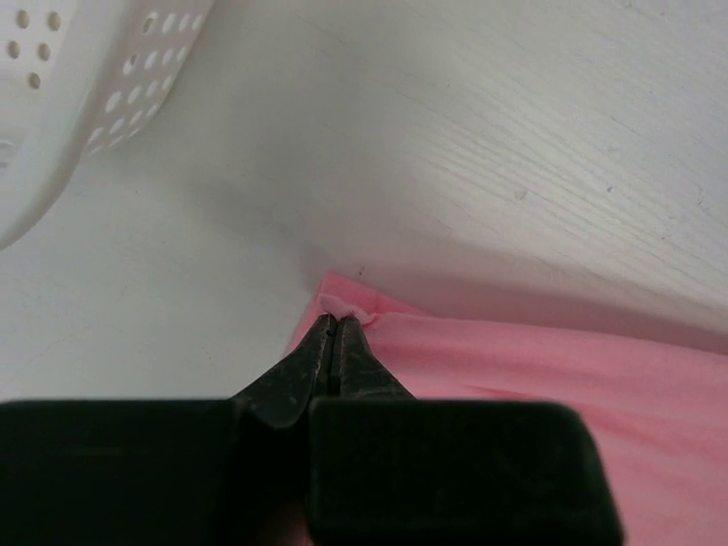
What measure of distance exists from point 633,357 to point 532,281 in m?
0.049

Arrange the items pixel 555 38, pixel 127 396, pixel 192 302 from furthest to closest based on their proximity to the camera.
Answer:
pixel 127 396 > pixel 192 302 > pixel 555 38

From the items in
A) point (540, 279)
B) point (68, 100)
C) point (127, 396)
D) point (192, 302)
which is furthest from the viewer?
point (127, 396)

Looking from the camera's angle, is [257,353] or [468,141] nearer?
[468,141]

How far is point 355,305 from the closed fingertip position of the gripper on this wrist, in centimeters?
3.7

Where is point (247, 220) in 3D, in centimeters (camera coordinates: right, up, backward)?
(-4.5, 2.4, -18.4)

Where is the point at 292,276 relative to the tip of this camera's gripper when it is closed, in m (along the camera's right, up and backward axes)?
(-0.021, 0.017, -0.041)

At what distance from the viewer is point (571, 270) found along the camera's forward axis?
0.175 meters

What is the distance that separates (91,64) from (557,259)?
6.38 inches

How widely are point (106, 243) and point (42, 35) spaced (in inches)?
3.23

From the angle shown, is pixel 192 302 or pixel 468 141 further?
pixel 192 302

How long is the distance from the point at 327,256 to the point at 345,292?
0.017 metres

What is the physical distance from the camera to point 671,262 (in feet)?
0.558

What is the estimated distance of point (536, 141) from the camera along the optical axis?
0.530 feet

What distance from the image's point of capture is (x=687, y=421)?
0.182m

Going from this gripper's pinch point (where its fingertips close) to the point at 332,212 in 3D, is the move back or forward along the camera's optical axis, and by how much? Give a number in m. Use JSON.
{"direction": "forward", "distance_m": 0.029}

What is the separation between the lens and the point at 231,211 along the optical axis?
0.184 metres

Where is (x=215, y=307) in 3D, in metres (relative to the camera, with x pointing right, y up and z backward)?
(-0.062, -0.014, -0.199)

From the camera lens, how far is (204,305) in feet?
0.655

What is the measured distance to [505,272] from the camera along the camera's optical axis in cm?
17.9

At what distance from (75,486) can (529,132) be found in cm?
16.8

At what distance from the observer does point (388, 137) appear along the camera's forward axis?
0.167 m

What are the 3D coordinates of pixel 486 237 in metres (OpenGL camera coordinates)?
(0.051, 0.016, -0.175)

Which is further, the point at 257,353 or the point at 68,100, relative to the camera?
the point at 257,353

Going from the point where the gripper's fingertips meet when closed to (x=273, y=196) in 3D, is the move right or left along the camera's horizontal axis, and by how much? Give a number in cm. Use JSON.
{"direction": "left", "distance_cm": 2.8}

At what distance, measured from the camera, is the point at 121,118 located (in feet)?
0.446

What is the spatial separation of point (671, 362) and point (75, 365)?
0.268m
